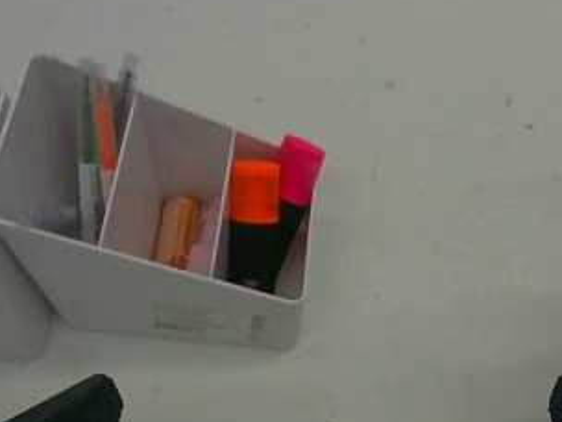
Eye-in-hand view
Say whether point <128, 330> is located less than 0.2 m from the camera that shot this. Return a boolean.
False

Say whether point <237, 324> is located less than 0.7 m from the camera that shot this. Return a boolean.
True

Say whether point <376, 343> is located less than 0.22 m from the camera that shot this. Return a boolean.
False

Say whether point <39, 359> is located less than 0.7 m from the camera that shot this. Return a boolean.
True

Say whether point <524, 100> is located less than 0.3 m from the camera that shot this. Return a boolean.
False

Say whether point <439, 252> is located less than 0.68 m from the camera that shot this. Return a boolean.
True

